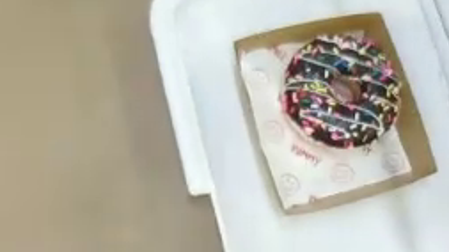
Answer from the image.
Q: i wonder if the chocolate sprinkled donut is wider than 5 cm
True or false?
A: True.
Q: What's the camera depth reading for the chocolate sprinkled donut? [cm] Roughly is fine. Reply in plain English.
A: About 49 cm from the camera.
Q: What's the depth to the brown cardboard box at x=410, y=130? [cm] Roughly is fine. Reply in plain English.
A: 50 cm or so.
